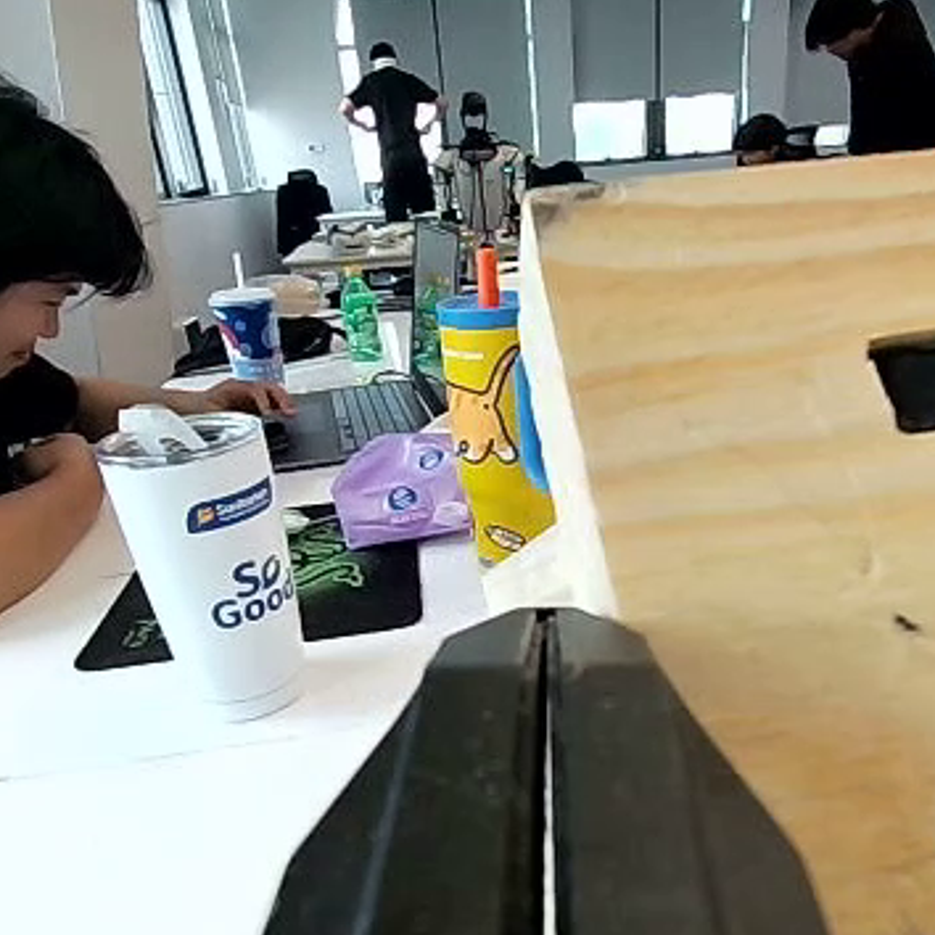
Prompt: A guess about which side of the white tumbler seen at x=188, y=482 the purple pouch seen at x=394, y=492 is on turned out incorrect. Which side was guessed, right or left?
Response: Left

Prompt: If crop_x is updated from the purple pouch seen at x=394, y=492's center x to the white tumbler seen at x=188, y=482's center x, does the crop move toward the right or left?
Response: Left

Prompt: Assuming they are the same real size, which would fill less of this camera's frame, the purple pouch seen at x=394, y=492 or the white tumbler seen at x=188, y=482?
Response: The purple pouch

